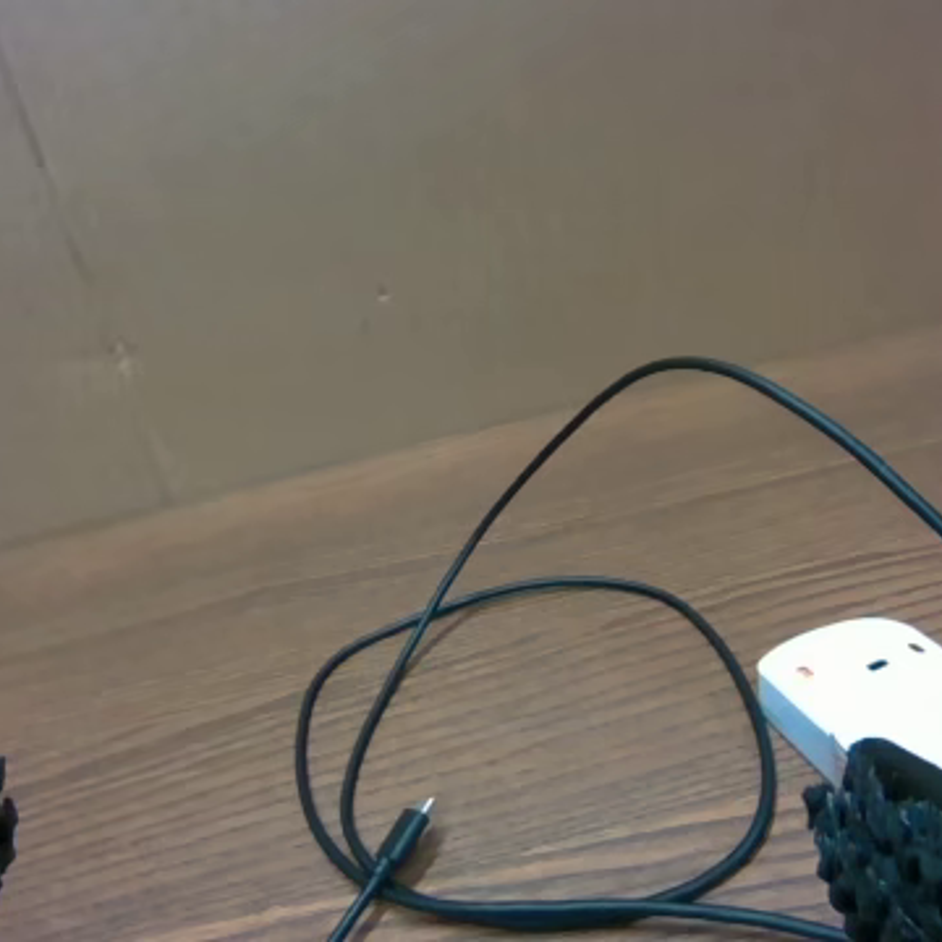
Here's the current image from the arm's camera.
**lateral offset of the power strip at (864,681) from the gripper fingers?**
From here, 0.153m to the right.

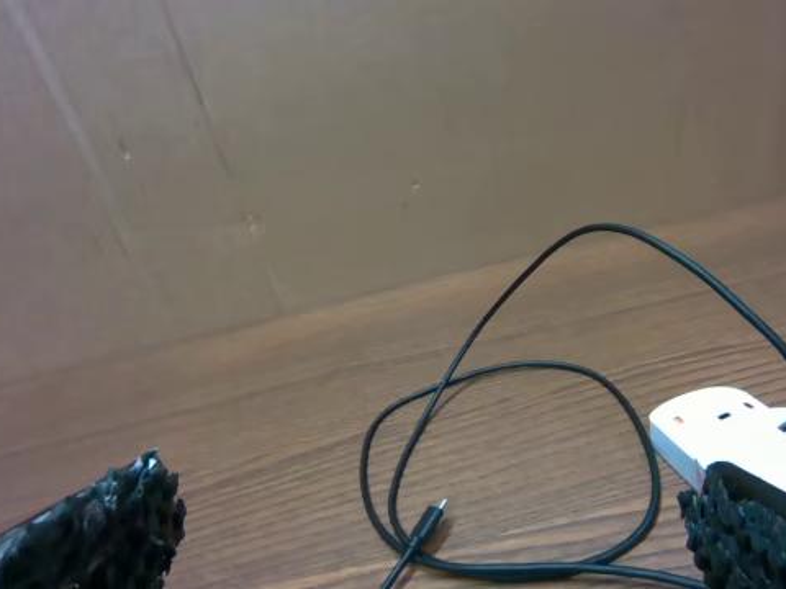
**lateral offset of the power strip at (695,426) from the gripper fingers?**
From here, 0.143m to the right.

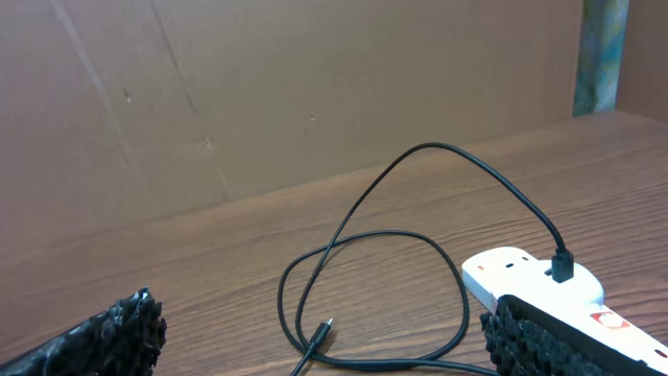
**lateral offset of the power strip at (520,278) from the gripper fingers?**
From here, 0.145m to the right.

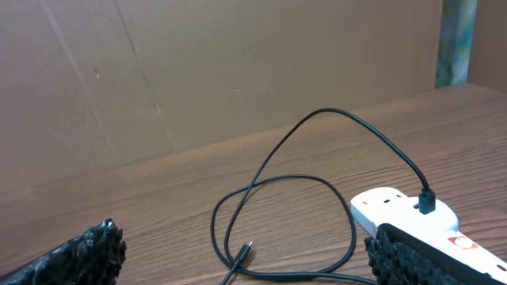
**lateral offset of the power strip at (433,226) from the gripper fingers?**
From here, 0.164m to the right.

